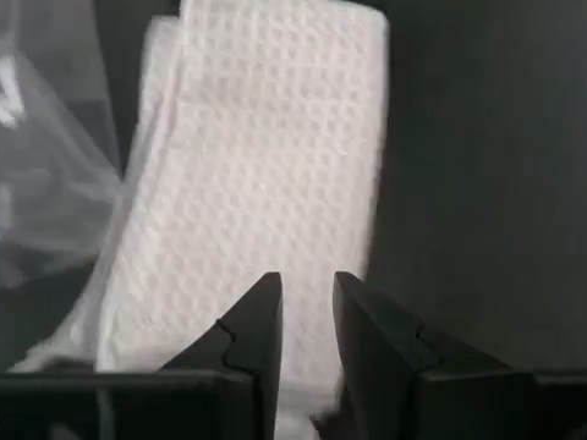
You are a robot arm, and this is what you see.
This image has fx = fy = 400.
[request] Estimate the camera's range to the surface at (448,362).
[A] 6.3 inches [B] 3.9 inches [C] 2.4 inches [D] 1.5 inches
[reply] C
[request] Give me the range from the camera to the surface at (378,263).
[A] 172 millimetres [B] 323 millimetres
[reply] A
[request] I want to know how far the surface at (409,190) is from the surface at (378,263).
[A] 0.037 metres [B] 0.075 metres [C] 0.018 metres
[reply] A
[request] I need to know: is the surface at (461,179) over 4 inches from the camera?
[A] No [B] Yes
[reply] B
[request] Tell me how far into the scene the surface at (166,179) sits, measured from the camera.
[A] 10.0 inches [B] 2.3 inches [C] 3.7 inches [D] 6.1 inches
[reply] D
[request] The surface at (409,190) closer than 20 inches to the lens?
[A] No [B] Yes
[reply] B
